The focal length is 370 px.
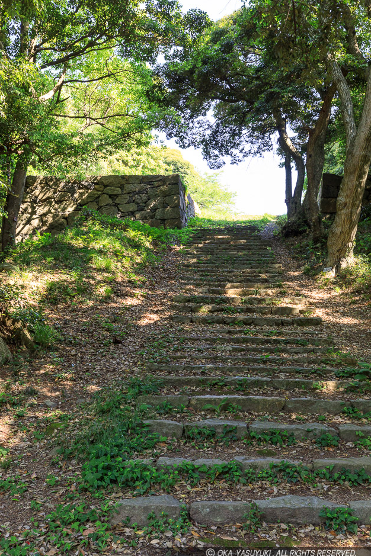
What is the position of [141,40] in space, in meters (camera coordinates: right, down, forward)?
(-1.18, -6.43, 9.98)

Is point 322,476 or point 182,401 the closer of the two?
point 322,476

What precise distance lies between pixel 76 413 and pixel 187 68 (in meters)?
11.1

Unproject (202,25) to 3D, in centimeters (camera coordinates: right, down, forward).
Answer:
(51, -770, 1123)

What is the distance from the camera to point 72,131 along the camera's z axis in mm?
12643

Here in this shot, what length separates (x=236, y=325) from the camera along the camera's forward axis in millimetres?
6377

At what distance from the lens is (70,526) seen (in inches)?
106

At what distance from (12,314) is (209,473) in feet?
10.6

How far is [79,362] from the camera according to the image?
5.03m

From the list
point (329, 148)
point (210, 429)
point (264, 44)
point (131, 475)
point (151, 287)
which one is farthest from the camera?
point (329, 148)

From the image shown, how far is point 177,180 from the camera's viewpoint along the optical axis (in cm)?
1221

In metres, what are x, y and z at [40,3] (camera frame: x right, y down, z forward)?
(-2.49, -4.73, 6.34)

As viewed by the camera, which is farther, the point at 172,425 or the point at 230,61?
the point at 230,61

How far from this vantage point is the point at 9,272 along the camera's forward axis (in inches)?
231

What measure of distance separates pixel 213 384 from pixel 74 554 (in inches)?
92.2

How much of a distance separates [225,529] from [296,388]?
2.07 metres

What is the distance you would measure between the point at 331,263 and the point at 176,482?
20.7 ft

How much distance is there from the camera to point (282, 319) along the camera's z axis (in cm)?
651

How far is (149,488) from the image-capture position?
9.94 ft

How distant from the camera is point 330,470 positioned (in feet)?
10.3

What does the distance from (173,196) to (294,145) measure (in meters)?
4.65

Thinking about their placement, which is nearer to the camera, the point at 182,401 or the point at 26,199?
the point at 182,401

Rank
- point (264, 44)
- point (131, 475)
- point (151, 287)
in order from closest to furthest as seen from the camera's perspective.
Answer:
point (131, 475)
point (151, 287)
point (264, 44)
